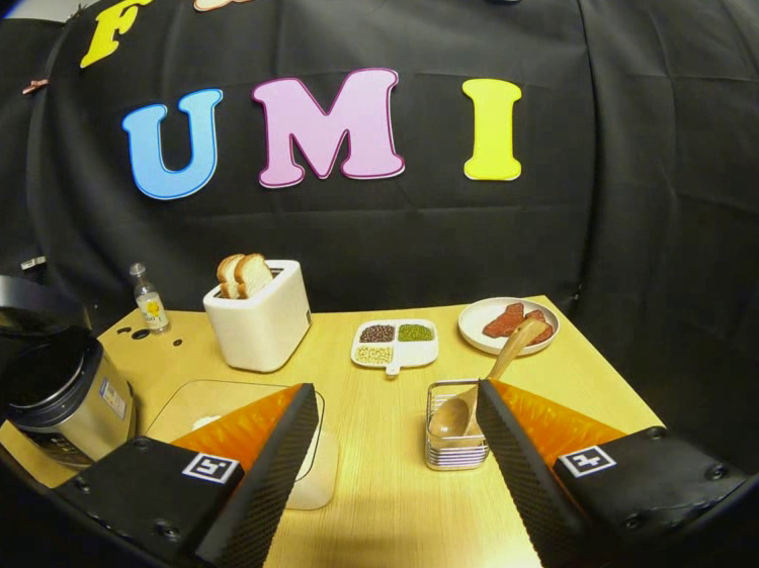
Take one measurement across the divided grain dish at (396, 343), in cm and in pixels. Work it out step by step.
Physical size ≈ 16.4 cm
Edge pixels: (351, 348), (439, 345)
Size in pixels = sqrt((439 - 351)^2 + (348 - 345)^2) = 88 px
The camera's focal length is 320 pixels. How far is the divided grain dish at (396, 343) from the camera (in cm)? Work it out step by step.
Distance from the camera = focal length * physical size / size in pixels = 320 * 16.4 / 88 = 59.6 cm
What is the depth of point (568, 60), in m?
0.748
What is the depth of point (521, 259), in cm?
87.7
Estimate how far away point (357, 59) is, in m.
0.696
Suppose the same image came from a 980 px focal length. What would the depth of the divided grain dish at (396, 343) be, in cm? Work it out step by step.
Distance from the camera = focal length * physical size / size in pixels = 980 * 16.4 / 88 = 182.6 cm
